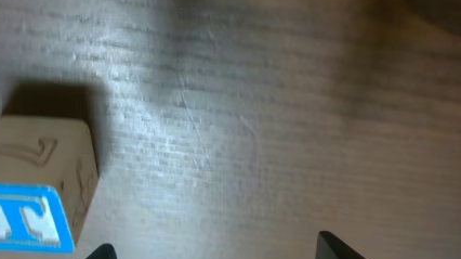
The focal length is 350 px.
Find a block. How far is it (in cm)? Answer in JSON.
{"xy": [23, 183], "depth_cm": 9.1}
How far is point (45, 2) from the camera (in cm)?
9.2
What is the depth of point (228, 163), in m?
0.12
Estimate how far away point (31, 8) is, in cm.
9.2
